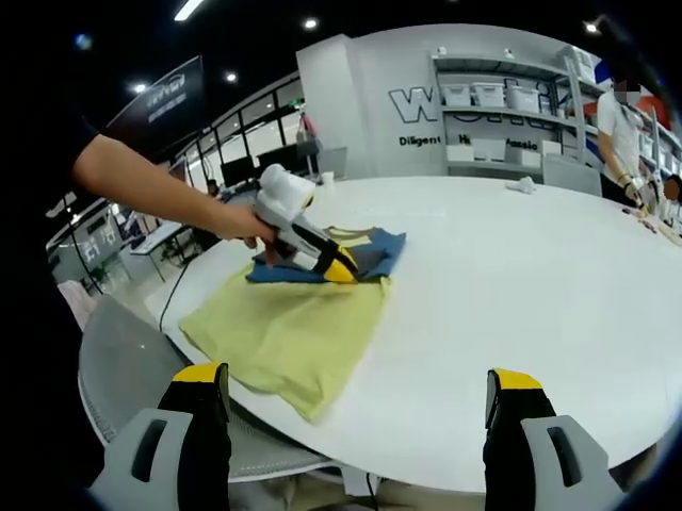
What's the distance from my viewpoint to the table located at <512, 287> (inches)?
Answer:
11.2
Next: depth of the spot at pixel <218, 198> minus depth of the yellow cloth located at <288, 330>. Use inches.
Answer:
81.3
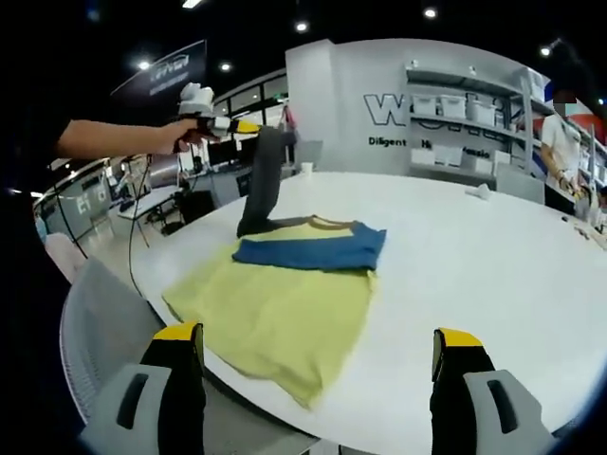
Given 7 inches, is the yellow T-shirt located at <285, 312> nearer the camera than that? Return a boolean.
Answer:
false
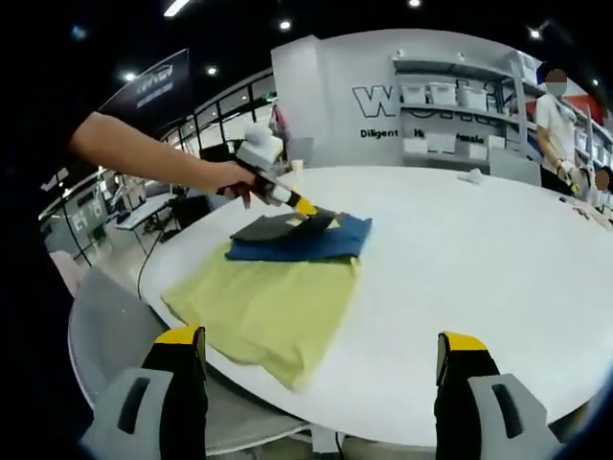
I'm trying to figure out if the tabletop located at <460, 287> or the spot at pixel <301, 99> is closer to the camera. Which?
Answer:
tabletop located at <460, 287>
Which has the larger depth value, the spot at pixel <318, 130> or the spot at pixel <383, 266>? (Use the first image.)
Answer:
spot at pixel <318, 130>
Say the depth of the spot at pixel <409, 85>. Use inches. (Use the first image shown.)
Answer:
78.6
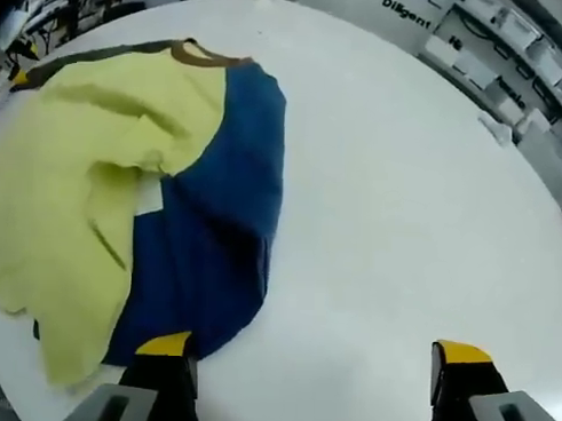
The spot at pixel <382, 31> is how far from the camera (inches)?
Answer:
70.0
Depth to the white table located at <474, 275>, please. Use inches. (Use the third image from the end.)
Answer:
11.3
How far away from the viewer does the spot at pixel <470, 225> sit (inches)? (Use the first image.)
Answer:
19.4
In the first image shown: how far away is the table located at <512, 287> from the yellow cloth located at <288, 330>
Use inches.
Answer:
13.4
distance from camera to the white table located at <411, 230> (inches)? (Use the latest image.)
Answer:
7.6
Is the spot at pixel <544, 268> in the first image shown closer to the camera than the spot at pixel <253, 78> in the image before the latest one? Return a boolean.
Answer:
true
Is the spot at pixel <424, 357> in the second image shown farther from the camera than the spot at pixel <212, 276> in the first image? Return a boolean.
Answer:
false
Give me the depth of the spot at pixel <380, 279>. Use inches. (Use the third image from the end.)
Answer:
12.8
